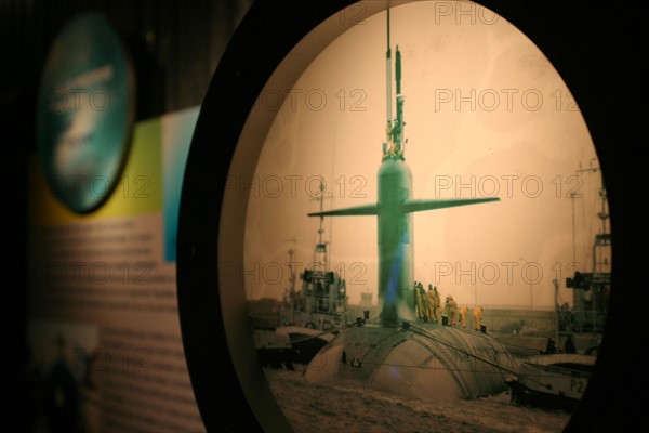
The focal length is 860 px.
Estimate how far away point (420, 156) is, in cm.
117.1
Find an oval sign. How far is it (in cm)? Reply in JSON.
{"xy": [84, 114], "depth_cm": 196.3}
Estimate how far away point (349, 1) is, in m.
1.19
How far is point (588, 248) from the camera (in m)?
1.02
